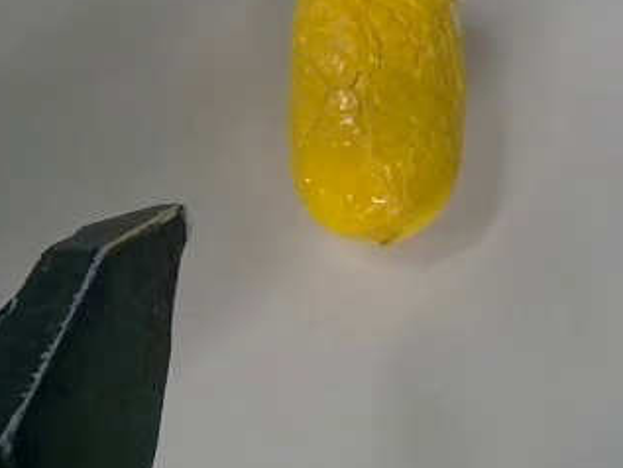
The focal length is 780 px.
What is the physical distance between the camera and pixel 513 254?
20.9cm

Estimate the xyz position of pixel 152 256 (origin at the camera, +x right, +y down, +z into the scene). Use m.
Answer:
(-0.017, 0.002, 0.089)

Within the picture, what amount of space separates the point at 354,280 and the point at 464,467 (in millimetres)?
52

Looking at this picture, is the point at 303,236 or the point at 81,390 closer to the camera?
the point at 81,390

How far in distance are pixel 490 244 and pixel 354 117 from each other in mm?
57

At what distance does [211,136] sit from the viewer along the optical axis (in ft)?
0.689

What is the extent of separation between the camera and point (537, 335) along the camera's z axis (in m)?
0.202

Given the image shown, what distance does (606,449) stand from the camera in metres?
0.190

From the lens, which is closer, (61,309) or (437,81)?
(61,309)

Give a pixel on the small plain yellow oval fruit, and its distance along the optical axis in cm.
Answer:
[374,87], 18.0 cm

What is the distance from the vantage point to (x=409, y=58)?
0.180 meters

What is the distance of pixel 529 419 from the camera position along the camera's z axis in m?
0.194

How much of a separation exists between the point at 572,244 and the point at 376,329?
6.0 centimetres

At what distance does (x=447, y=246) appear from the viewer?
0.208 metres

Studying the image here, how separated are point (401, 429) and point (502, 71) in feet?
0.349

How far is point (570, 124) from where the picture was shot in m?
0.222

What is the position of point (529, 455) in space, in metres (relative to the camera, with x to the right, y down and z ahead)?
(0.053, 0.053, 0.190)
